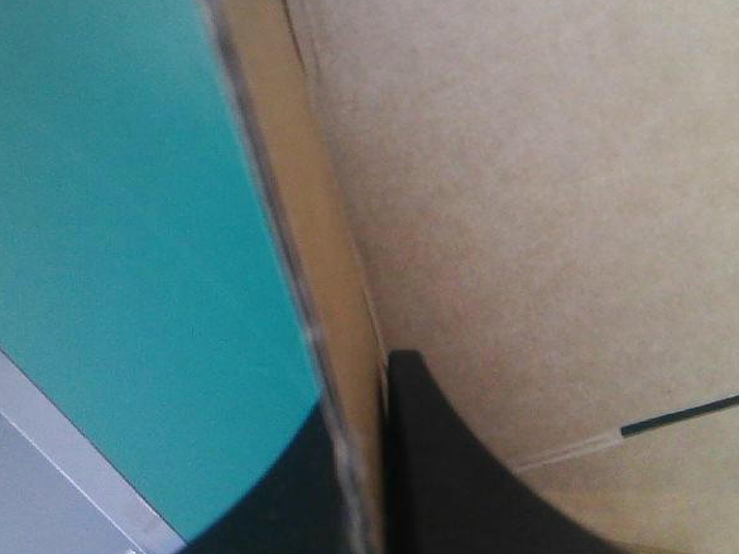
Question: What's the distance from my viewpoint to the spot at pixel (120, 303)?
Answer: Approximately 0.365 metres.

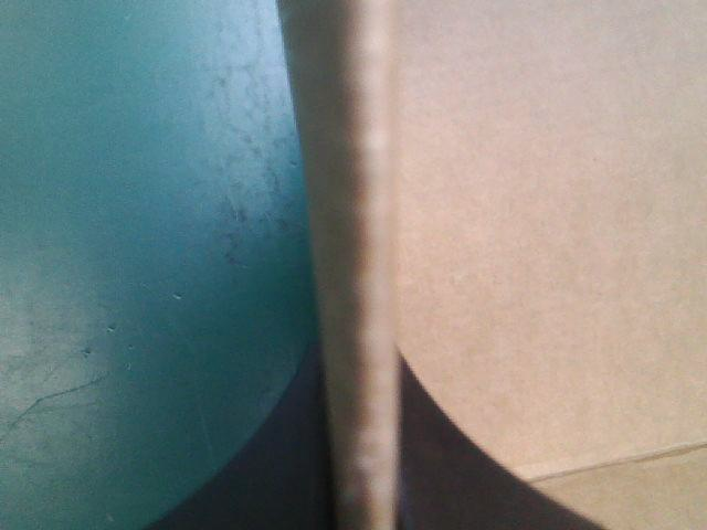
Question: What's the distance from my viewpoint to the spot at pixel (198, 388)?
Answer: Approximately 0.236 metres.

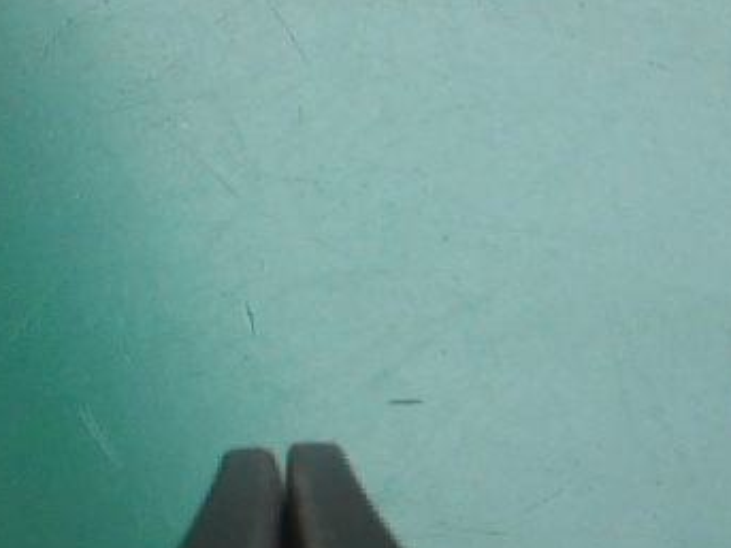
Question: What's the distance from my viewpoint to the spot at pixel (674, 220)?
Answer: Approximately 0.321 metres.

